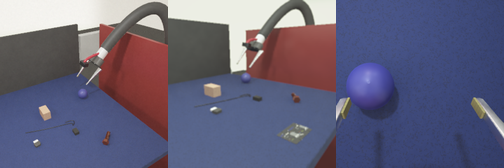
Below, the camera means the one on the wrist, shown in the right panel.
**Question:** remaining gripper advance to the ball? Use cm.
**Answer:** 3.5

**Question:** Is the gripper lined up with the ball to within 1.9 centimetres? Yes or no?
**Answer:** no

